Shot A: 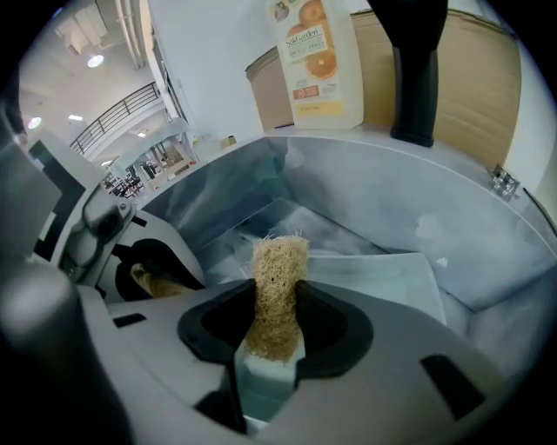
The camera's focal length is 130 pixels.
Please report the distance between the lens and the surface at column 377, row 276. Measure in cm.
13.1 centimetres
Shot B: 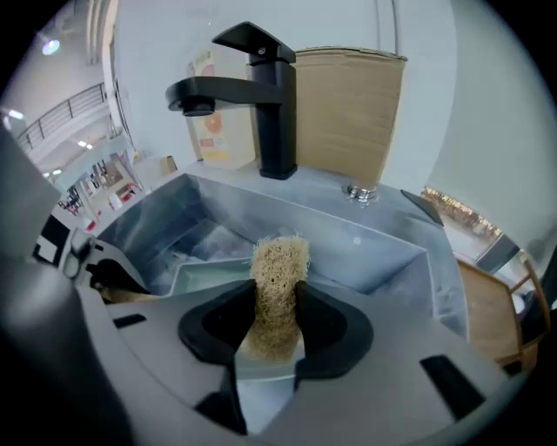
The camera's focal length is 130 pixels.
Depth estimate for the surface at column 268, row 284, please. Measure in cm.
9.4 centimetres
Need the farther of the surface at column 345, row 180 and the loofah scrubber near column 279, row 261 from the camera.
The surface at column 345, row 180
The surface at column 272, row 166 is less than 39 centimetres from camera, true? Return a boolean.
True
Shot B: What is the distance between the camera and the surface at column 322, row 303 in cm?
6.3 centimetres
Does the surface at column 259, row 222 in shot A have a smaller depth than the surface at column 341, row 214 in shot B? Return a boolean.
False
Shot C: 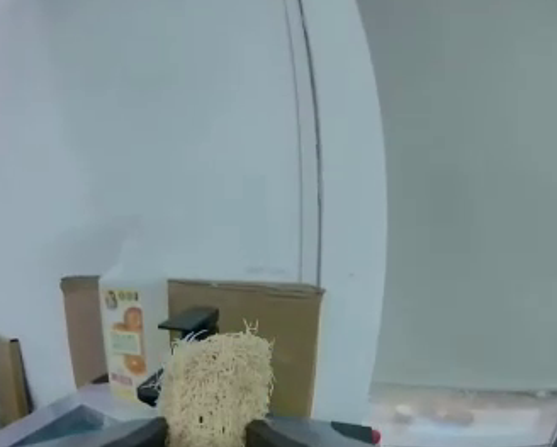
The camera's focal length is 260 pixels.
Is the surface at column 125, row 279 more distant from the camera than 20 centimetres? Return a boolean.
True
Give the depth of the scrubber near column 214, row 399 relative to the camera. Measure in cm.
8.5 centimetres
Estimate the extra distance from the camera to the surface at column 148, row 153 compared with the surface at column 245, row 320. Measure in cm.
11.2 centimetres
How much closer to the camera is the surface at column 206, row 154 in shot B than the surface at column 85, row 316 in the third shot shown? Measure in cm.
23.7 centimetres
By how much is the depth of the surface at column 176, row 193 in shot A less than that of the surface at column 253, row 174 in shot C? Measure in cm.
28.5 centimetres
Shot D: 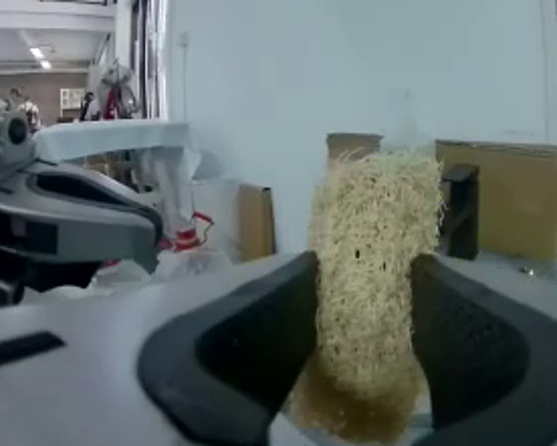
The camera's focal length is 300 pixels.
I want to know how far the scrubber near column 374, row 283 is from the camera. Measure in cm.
10.7 centimetres
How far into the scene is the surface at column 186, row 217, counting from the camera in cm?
139.0 centimetres
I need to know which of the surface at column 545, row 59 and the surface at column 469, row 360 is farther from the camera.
The surface at column 545, row 59
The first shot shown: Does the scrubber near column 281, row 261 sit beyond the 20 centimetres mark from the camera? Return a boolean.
False
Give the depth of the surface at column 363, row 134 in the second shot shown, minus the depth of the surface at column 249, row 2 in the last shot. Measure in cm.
-86.7 centimetres
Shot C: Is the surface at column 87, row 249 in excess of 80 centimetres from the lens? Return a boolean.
False
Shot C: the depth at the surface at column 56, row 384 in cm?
47.4 centimetres
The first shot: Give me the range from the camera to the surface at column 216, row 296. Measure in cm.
6.1 centimetres
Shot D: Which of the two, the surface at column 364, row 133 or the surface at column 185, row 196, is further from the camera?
The surface at column 185, row 196
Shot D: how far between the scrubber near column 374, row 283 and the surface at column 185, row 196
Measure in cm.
133.3 centimetres
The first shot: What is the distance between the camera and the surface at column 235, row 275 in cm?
17.8 centimetres
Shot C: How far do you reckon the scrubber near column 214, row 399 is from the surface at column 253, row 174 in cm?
39.3 centimetres
